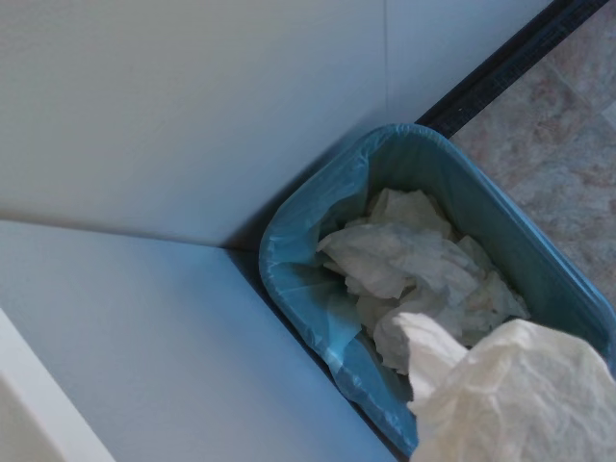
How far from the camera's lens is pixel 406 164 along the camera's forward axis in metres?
0.800

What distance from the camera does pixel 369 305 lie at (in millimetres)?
866

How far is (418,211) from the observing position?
2.784 feet

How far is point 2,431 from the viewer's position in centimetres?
22.2

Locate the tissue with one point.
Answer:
(525, 398)

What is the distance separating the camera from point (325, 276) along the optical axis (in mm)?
860

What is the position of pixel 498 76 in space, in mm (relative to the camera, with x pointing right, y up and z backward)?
(309, 268, -987)

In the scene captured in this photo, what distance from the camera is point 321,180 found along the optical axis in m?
0.688

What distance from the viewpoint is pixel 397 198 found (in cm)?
84.6

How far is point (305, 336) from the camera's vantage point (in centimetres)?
71.2
